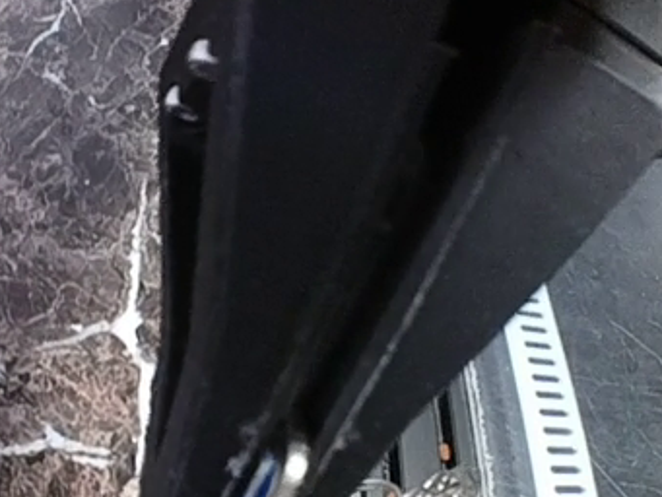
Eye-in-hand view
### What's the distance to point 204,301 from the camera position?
0.062 m or so.

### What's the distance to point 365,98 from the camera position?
0.057 m or so.

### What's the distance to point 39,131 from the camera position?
0.372 m or so.

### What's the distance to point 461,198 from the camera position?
0.062 m or so.

